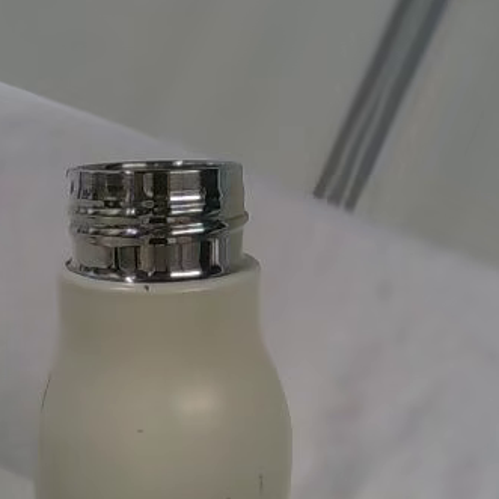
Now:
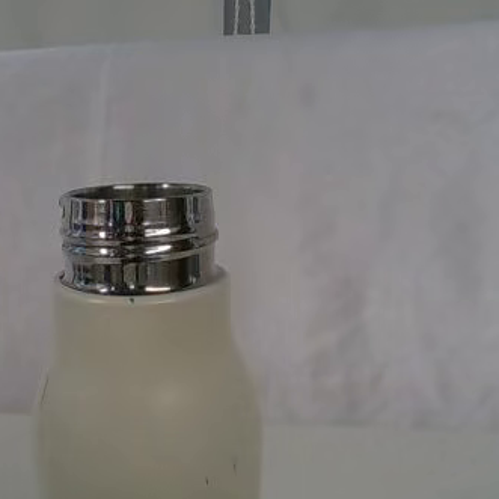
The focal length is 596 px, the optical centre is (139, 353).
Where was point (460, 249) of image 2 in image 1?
[463, 476]
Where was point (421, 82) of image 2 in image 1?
[484, 317]
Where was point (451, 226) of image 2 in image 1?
[462, 452]
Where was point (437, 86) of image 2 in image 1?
[497, 327]
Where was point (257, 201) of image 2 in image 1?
[300, 358]
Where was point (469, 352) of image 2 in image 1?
out of view
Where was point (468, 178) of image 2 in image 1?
[493, 417]
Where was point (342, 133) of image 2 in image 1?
[400, 332]
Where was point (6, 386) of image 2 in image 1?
out of view
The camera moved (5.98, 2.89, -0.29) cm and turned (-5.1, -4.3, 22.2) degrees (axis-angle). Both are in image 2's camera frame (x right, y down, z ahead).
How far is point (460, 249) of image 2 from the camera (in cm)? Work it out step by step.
In image 1: (463, 476)
Lens distortion: small
With the camera's turn undone = (463, 476) rotated by (5.1, 4.3, -22.2) degrees = (534, 282)
Disparity in x = 534 − 460 = 74 px
Pixels from centre = 534 − 139 = 395 px
Depth = (focal length × move right − pixels from centre × move ahead) ÷ disparity = (596 × 5.98 − 395 × (-0.29)) ÷ 74 = (3564.08 − (-114.55)) ÷ 74 = 3678.63 ÷ 74 = 49.7 cm
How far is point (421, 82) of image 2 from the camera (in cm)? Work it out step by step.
In image 1: (484, 317)
Lens distortion: small
With the camera's turn undone = (484, 317) rotated by (5.1, 4.3, -22.2) degrees = (500, 116)
Disparity in x = 500 − 421 = 79 px
Pixels from centre = 500 − 139 = 361 px
Depth = (focal length × move right − pixels from centre × move ahead) ÷ disparity = (596 × 5.98 − 361 × (-0.29)) ÷ 79 = (3564.08 − (-104.69)) ÷ 79 = 3668.77 ÷ 79 = 46.4 cm
